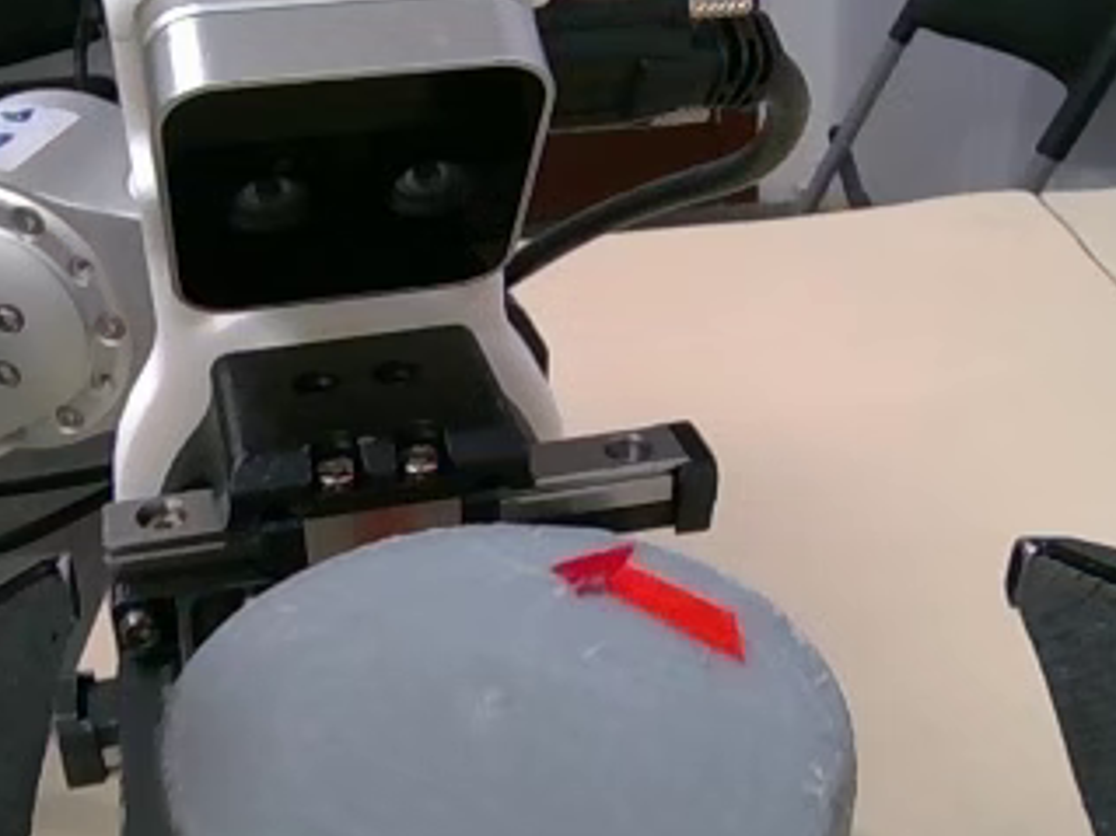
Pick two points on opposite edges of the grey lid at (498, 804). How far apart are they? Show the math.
Physical size ≈ 4.5 cm
Edge pixels: (169, 804), (851, 804)
Apparent size = 851 - 169 = 682 px
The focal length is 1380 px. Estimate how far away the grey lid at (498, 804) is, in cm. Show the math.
Depth = focal length × physical size / apparent size = 1380 × 4.5 / 682 = 9.1 cm
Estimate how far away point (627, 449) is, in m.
0.174
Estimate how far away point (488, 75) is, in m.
0.140
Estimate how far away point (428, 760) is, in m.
0.092
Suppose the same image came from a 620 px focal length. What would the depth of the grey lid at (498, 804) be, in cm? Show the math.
Depth = focal length × physical size / apparent size = 620 × 4.5 / 682 = 4.1 cm
